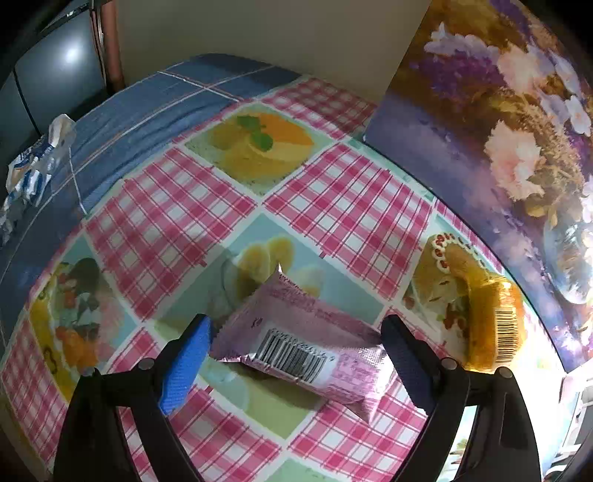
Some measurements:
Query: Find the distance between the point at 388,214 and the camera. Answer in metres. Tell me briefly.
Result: Looks like 0.187 meters.
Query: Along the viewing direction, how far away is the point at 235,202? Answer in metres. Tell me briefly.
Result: Depth: 0.170 meters.
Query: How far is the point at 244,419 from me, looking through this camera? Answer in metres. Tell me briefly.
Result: About 0.110 meters from the camera.
